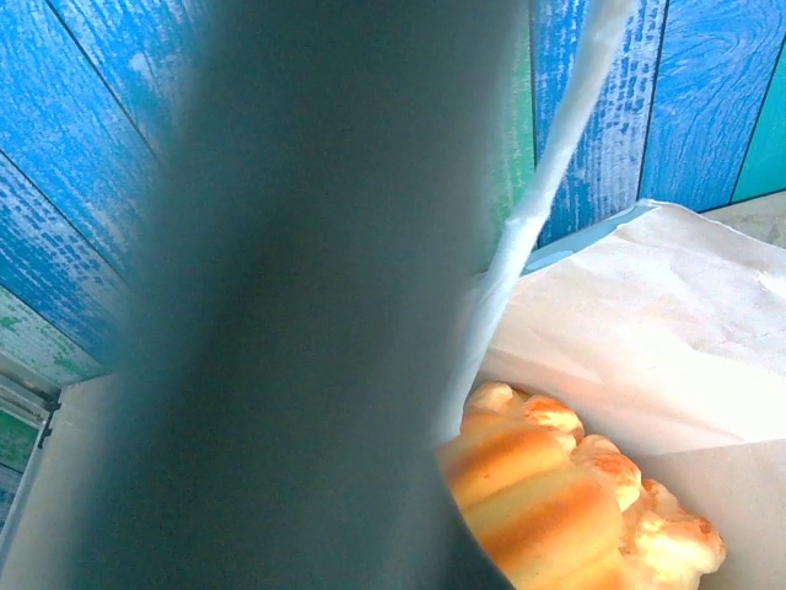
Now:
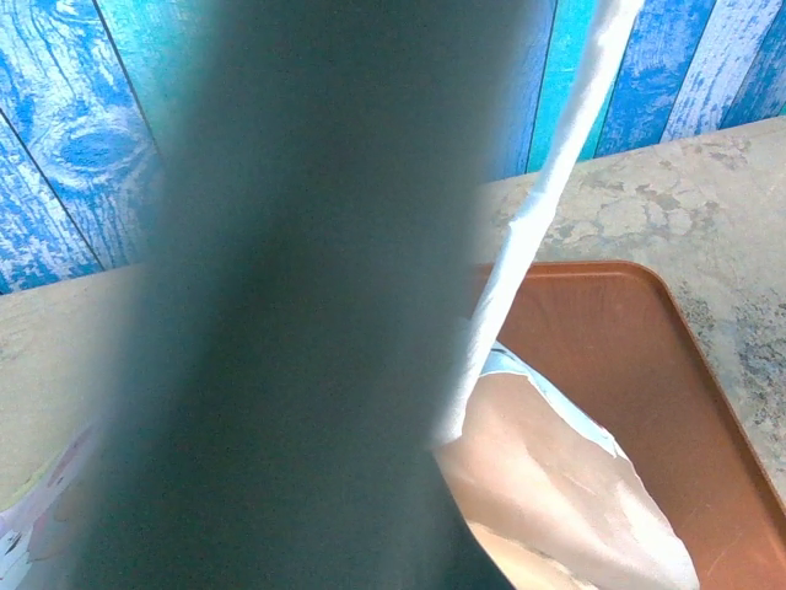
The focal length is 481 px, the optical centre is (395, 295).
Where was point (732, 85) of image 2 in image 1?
out of view
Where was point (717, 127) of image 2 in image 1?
out of view
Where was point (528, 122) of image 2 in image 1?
[741, 143]
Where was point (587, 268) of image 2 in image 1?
out of view
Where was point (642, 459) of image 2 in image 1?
out of view
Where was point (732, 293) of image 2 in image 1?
out of view
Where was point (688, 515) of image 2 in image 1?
out of view
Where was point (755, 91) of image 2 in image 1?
out of view
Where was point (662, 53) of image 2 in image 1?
out of view
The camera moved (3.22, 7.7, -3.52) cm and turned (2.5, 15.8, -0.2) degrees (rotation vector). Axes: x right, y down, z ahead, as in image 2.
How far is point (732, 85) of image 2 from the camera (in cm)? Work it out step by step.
Match in image 1: out of view, so can't triangulate
Depth ≈ 57.8 cm
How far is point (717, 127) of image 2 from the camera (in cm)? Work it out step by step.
Match in image 1: out of view, so can't triangulate
Depth ≈ 61.8 cm
